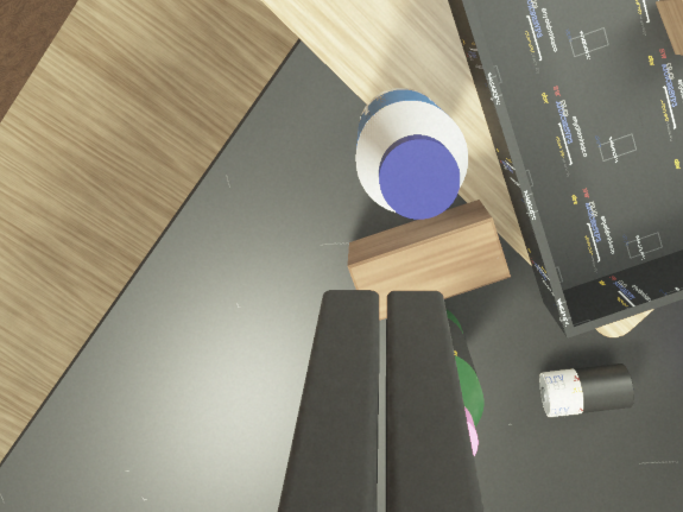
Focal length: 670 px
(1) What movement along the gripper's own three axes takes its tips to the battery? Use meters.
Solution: 0.117 meters right; 0.172 meters down; 0.248 meters forward
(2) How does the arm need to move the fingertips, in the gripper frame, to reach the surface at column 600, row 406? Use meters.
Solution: 0.126 meters right; 0.182 meters down; 0.246 meters forward
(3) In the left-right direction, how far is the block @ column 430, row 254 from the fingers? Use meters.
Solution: 0.023 meters right
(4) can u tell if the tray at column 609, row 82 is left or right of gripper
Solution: right
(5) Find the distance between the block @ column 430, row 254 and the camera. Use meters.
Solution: 0.347 meters
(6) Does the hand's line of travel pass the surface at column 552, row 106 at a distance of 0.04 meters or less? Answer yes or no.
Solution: no
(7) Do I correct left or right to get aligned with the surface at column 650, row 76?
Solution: right
